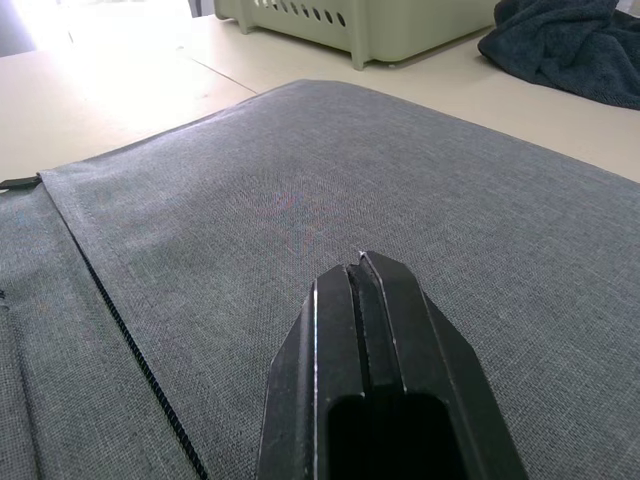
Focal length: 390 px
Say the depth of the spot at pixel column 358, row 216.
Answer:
Around 143 mm.
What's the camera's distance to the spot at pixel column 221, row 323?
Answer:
Close to 107 mm.
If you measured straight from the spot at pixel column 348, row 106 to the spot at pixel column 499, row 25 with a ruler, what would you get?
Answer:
The distance is about 255 mm.
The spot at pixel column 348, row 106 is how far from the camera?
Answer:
It's about 224 mm away.
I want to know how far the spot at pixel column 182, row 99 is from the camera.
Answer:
It's 357 mm away.
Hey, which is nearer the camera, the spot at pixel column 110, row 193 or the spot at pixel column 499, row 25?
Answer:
The nearer one is the spot at pixel column 110, row 193.
